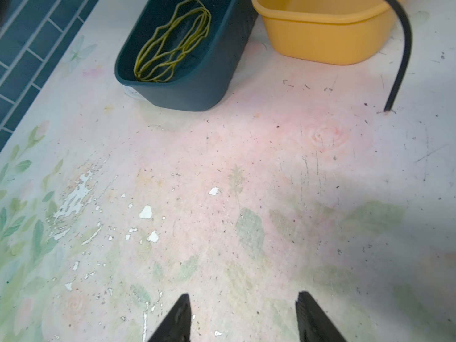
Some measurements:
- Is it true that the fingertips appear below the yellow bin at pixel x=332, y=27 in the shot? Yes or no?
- Yes.
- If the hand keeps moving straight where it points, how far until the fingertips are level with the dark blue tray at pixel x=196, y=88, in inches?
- The approach depth from the fingertips to the dark blue tray at pixel x=196, y=88 is about 8.3 in.
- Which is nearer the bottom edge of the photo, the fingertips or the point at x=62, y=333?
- The point at x=62, y=333 is closer to the bottom edge than the fingertips.
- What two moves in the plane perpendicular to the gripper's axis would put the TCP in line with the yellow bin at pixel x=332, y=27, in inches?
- The sideways and vertical offset from the gripper's axis to the yellow bin at pixel x=332, y=27 is 3.5 in right and 4.9 in up.
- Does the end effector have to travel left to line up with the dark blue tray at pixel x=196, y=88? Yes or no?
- Yes
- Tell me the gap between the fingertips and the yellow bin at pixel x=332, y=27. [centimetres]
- Distance from the claw tips to the yellow bin at pixel x=332, y=27 is estimated at 23.6 cm.
